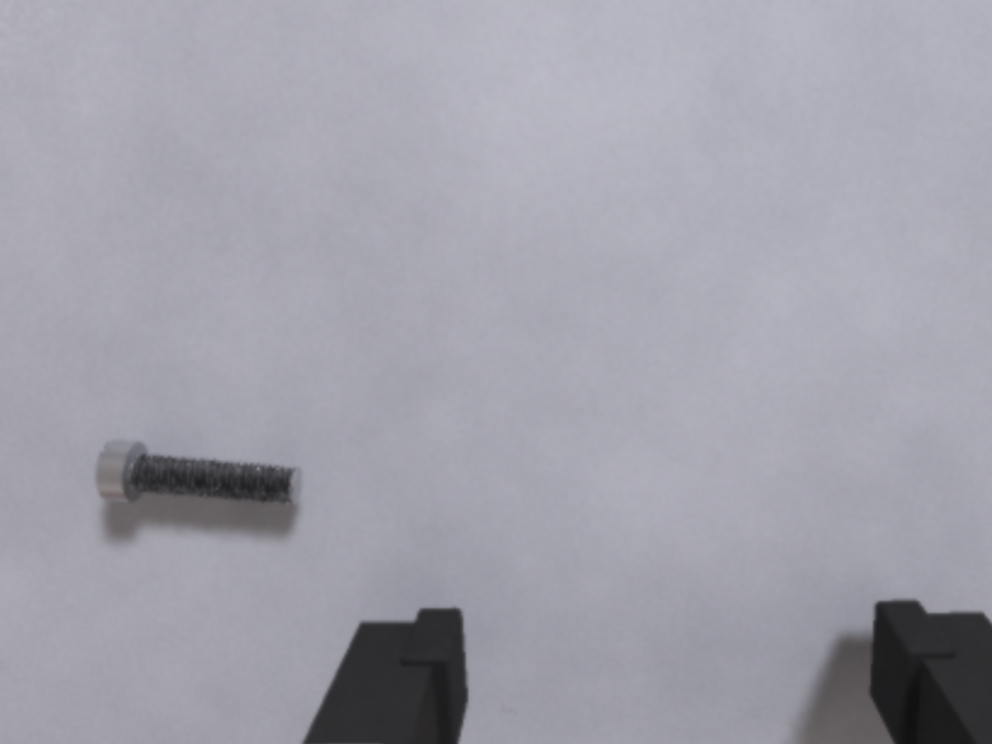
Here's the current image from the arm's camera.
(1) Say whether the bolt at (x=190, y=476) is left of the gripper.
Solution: yes
